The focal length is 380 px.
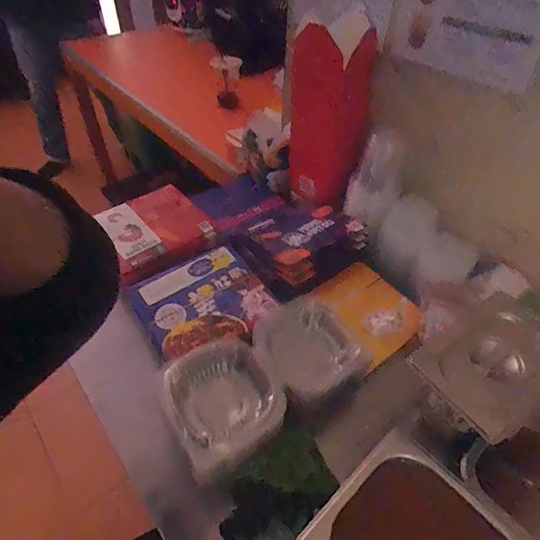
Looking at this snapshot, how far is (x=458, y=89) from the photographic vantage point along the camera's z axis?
54.6 cm

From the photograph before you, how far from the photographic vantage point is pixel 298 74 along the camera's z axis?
2.007 feet

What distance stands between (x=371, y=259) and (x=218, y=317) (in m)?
0.29

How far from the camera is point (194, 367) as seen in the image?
462mm

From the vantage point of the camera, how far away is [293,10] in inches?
28.05

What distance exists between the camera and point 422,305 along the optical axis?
1.933ft

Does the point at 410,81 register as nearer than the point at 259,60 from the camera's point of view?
Yes

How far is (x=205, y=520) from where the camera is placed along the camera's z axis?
0.43 m

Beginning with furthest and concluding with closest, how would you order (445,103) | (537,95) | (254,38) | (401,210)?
(254,38) → (401,210) → (445,103) → (537,95)

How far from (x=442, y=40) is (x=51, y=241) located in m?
0.58

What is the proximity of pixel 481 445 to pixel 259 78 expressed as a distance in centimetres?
111.7

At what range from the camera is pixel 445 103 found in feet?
1.84

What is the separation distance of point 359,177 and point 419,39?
0.21 m

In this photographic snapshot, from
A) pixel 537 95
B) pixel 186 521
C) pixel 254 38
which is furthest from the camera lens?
pixel 254 38

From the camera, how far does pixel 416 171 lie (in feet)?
2.03

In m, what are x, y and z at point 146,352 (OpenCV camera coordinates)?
(-0.161, 0.107, 0.501)

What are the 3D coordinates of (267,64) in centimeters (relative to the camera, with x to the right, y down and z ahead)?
(-0.8, -60.7, 113.6)

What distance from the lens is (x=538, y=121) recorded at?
0.51 m

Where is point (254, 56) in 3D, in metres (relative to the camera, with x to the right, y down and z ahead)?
(-0.044, -0.604, 1.089)

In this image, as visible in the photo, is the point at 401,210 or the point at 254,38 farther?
the point at 254,38

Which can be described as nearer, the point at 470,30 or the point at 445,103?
the point at 470,30

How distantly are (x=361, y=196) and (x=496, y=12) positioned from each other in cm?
29.4

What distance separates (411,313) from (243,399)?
0.28m
